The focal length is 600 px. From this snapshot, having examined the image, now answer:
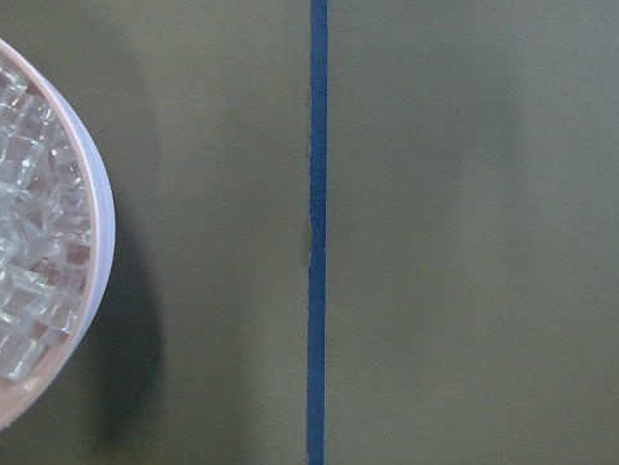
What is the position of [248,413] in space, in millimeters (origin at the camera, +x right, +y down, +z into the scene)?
(-35, 104, 356)

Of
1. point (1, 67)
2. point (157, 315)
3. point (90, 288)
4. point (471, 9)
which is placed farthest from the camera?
point (157, 315)

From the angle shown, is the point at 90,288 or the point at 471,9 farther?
the point at 471,9

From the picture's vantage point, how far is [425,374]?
0.35 meters

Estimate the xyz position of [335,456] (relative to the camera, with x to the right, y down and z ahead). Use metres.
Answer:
(0.015, 0.129, 0.355)

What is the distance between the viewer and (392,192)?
0.34 meters

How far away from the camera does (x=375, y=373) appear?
1.148 feet

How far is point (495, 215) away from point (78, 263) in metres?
0.23

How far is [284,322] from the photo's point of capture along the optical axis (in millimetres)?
350

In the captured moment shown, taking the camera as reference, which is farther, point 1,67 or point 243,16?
point 243,16

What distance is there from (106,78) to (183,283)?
125mm

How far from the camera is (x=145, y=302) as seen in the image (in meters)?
0.35

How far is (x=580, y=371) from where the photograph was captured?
34.3 cm

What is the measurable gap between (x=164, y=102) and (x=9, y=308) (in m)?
0.13

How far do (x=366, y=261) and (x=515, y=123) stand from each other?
4.51 inches

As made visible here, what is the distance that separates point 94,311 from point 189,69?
145mm

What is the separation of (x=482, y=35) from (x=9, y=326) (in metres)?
0.29

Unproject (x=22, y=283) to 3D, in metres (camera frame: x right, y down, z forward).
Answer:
(-0.139, 0.024, 0.300)

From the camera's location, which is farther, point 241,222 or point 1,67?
point 241,222

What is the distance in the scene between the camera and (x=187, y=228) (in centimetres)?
34.8

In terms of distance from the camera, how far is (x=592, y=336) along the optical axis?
34.1 centimetres

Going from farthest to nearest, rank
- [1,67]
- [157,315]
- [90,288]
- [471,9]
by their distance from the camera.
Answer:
[157,315] > [471,9] > [1,67] > [90,288]

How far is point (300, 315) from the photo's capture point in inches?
13.76
